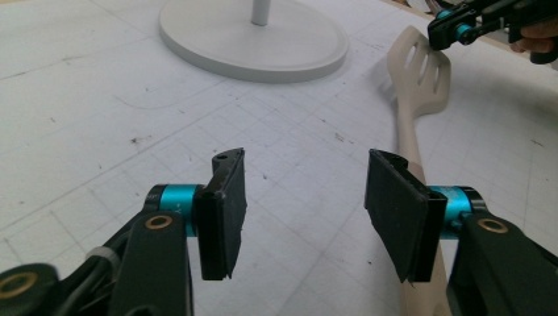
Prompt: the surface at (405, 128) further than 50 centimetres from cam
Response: No

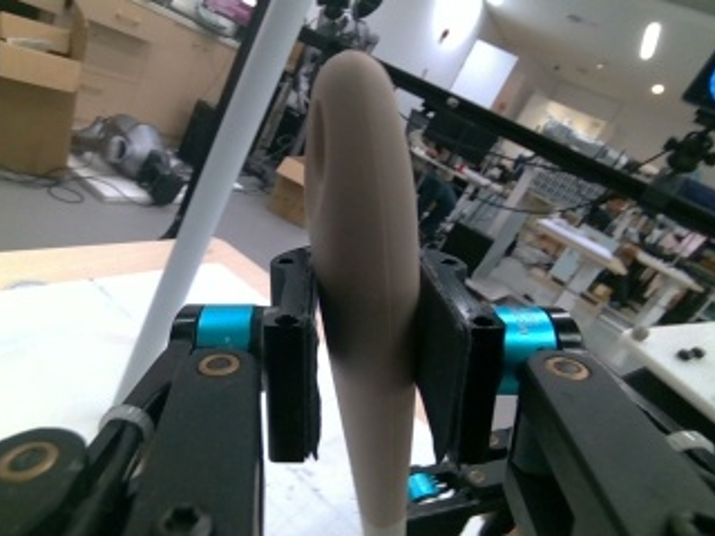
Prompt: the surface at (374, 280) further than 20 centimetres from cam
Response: No

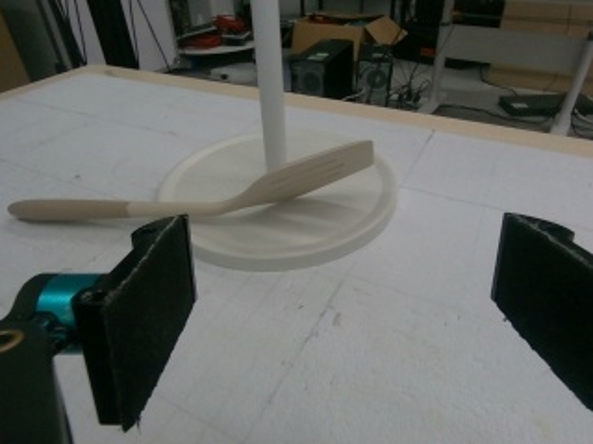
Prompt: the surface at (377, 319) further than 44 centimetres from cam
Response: No

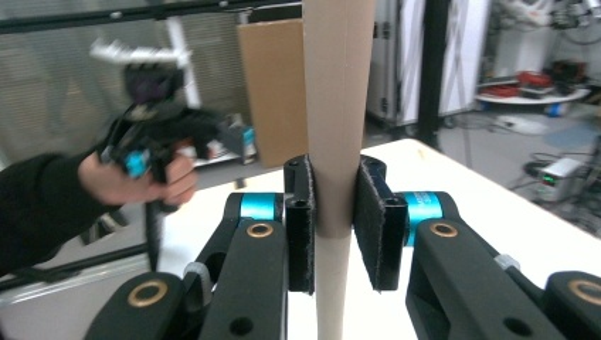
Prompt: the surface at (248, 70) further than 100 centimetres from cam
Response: Yes

